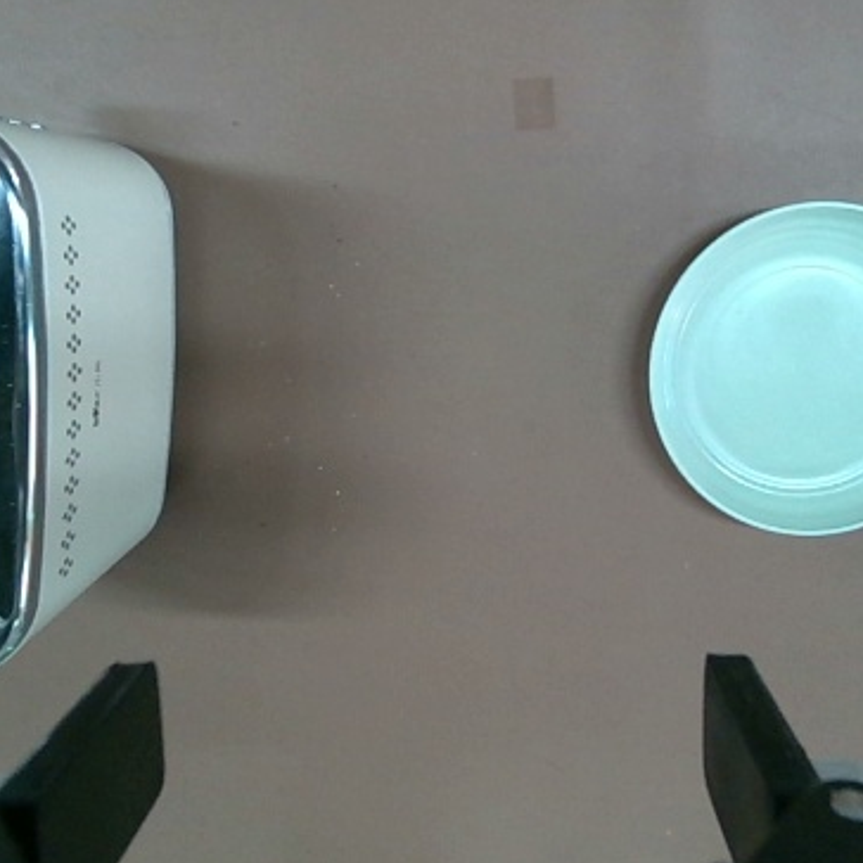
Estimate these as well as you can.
gap fingertips the toaster @ column 88, row 368 = 31.6 centimeters
